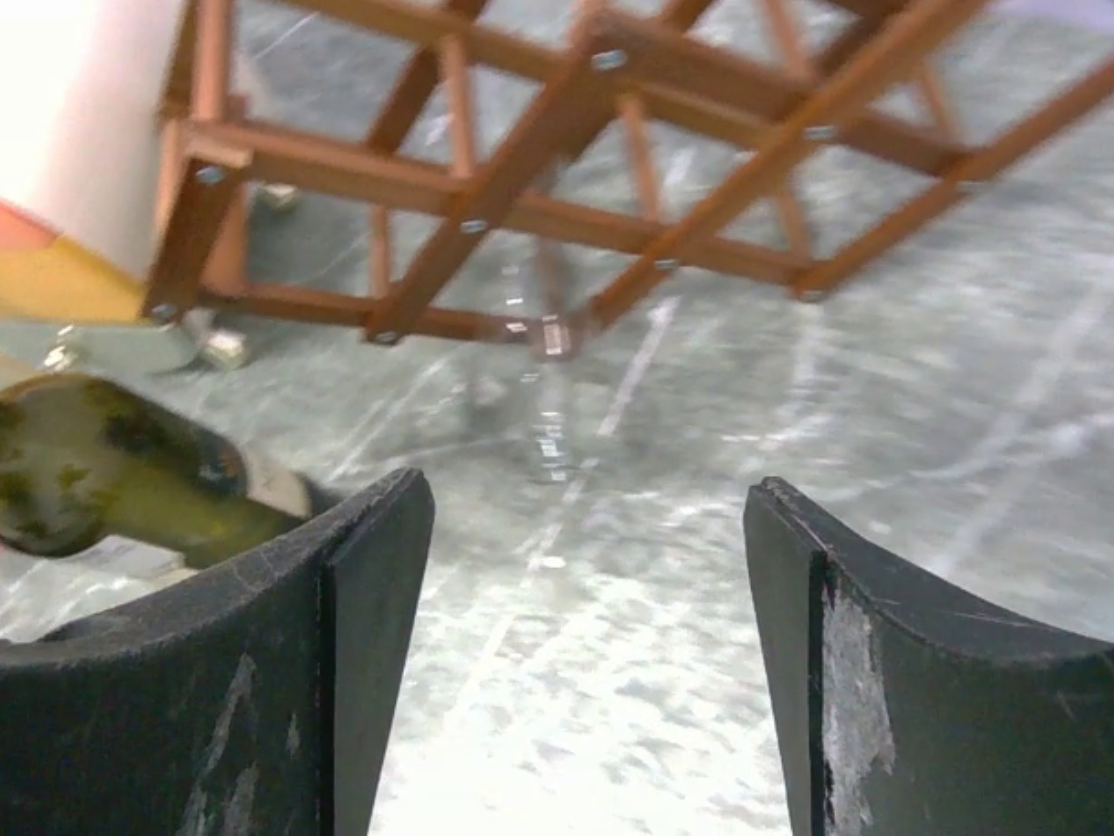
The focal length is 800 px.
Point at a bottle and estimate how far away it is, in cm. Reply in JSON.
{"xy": [84, 466], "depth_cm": 29.7}
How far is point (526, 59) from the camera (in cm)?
40.6
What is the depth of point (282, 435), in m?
0.514
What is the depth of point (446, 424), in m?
0.492
